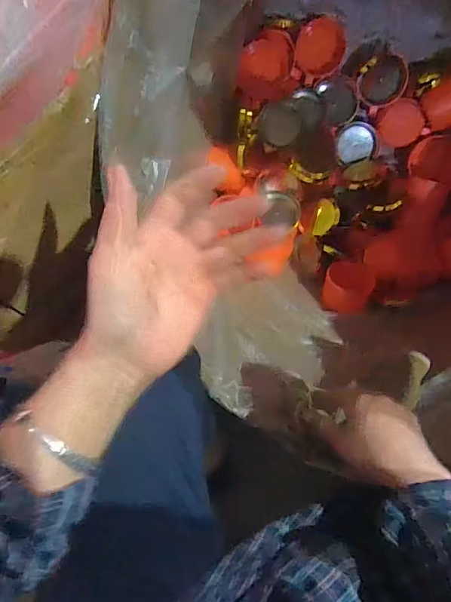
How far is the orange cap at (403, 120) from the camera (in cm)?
84.0
